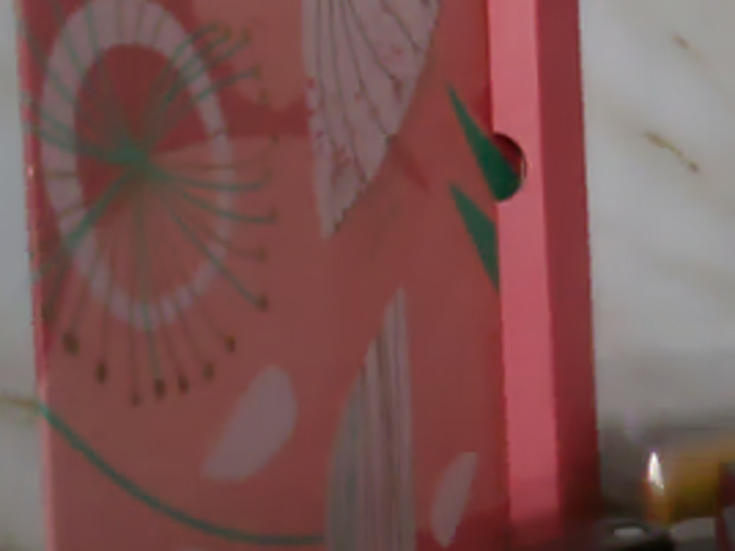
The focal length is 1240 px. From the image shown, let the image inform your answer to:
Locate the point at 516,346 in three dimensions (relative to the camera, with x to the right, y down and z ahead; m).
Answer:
(0.046, 0.022, 0.386)

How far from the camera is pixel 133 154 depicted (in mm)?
237

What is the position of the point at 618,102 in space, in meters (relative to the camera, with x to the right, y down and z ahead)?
(0.083, -0.058, 0.405)

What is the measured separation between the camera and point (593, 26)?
0.404 metres

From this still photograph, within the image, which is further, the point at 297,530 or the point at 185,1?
the point at 297,530

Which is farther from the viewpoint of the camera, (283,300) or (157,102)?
(283,300)

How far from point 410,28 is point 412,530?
0.439ft

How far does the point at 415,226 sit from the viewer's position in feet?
1.104

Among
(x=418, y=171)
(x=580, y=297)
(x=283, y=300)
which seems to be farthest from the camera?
(x=580, y=297)

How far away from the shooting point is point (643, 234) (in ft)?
1.337

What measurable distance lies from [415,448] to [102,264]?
0.426 ft

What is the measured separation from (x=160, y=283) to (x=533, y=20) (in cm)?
18.1

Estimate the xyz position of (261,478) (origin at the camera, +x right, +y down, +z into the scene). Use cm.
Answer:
(-2.2, 4.3, 27.1)

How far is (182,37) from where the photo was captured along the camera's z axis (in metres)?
0.250

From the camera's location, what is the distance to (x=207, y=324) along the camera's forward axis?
0.255 meters

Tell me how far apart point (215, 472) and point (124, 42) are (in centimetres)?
8.6

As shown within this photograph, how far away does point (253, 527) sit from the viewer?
26.9 centimetres

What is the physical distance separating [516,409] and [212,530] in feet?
0.498

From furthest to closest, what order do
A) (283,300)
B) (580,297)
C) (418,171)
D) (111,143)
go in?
1. (580,297)
2. (418,171)
3. (283,300)
4. (111,143)

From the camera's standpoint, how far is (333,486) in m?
0.296

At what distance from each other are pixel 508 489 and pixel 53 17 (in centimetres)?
22.3

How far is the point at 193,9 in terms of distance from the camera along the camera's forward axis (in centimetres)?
25.4

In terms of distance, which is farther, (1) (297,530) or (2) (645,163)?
(2) (645,163)
